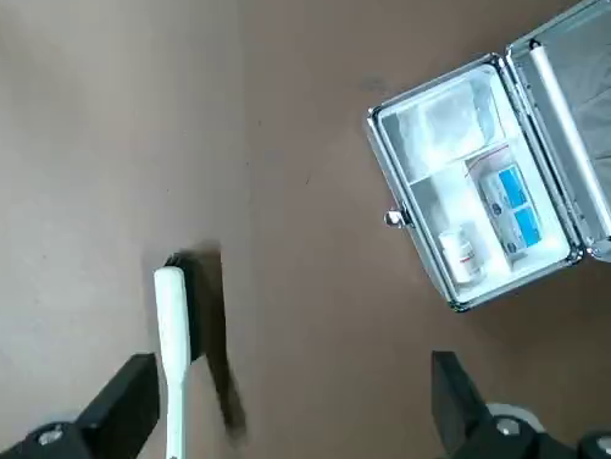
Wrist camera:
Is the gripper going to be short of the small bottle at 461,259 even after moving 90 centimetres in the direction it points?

No.

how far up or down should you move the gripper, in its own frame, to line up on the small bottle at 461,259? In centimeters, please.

down 6.5

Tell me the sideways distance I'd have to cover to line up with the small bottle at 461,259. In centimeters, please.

right 16.1

